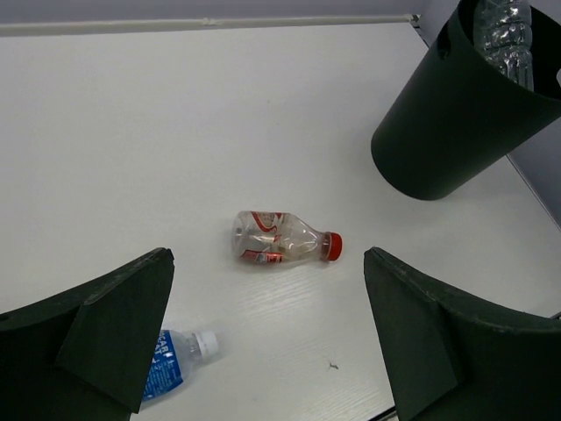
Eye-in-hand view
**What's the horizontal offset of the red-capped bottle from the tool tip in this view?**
I'd say 15 millimetres left.

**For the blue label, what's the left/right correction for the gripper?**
Something like 110 millimetres left.

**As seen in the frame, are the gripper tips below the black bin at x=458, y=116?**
Yes.

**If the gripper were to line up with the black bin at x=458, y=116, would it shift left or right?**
Right.

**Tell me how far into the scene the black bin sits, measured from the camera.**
Close to 435 millimetres.

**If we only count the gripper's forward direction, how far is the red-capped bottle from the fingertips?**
About 171 millimetres.

